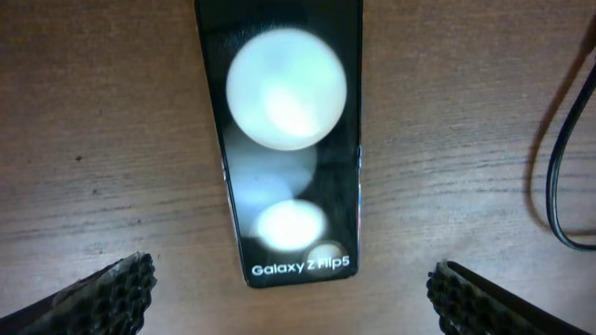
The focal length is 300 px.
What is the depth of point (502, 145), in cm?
16.9
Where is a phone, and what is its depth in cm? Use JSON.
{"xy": [282, 45], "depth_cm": 13.4}
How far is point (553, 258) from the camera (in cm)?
20.5
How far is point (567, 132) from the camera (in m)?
0.163
